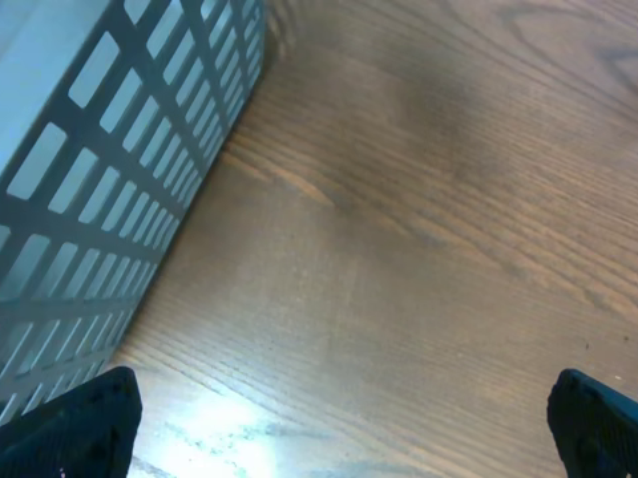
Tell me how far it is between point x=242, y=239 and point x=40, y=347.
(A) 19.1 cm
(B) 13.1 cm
A
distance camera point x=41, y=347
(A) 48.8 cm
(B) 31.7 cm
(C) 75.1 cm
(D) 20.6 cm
D
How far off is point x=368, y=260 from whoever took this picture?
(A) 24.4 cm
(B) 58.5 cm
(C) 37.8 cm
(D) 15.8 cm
C
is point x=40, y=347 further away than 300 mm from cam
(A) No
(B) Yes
A
